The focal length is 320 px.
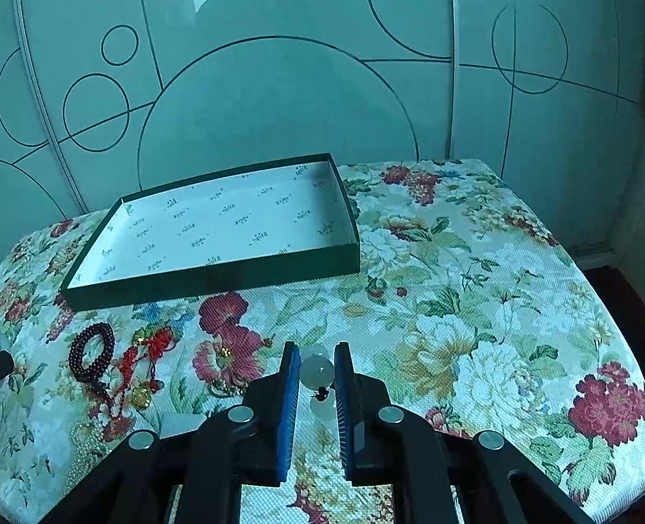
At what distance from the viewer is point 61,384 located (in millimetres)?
220

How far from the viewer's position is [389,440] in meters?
0.071

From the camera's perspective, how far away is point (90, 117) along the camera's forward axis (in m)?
0.418

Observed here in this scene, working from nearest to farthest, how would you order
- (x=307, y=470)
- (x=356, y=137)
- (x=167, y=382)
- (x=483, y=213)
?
(x=307, y=470) < (x=167, y=382) < (x=483, y=213) < (x=356, y=137)

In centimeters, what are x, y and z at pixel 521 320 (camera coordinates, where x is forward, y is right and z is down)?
(23.9, 17.3, 4.9)

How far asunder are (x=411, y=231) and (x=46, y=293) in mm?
485

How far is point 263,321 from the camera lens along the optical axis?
10.45 inches

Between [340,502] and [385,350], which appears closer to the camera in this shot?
[340,502]

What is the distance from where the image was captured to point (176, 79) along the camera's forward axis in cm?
41.0

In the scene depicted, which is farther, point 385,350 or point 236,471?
point 385,350

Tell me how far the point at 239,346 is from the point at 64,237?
0.454 meters

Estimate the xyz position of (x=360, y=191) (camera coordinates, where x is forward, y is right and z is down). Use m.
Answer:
(0.417, 0.050, -0.093)

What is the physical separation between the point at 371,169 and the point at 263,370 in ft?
1.120

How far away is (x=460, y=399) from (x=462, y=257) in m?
0.155

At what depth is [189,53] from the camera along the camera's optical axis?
38.6 cm

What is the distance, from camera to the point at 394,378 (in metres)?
0.215

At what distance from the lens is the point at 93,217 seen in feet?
1.552

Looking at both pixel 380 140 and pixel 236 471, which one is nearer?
pixel 236 471

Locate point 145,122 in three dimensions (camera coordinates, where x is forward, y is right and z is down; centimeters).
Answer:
(44.6, -29.4, -23.6)

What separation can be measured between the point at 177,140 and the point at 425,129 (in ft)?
1.368

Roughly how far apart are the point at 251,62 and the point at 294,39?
0.073 meters

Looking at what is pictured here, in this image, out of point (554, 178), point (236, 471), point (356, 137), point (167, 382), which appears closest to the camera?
point (236, 471)

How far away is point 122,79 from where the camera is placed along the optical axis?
0.390m
